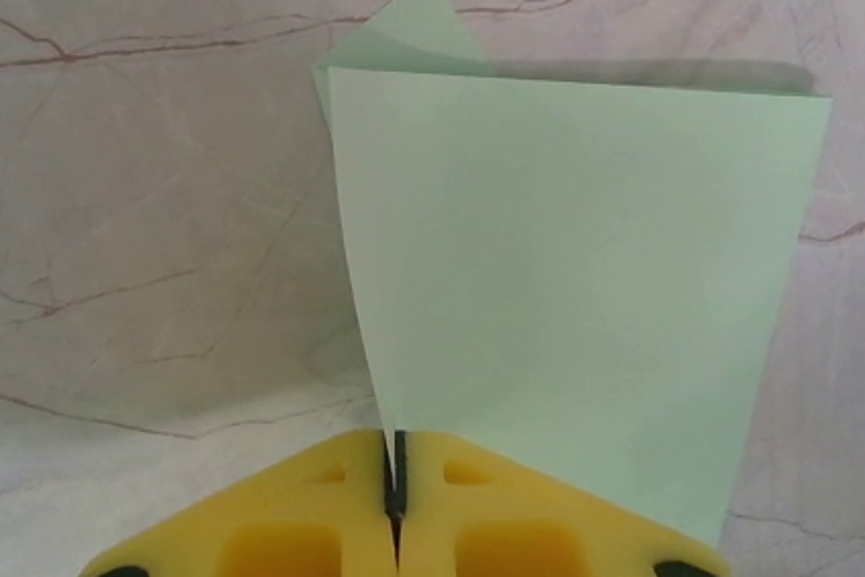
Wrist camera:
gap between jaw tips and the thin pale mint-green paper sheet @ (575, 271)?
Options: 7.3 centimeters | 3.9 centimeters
3.9 centimeters
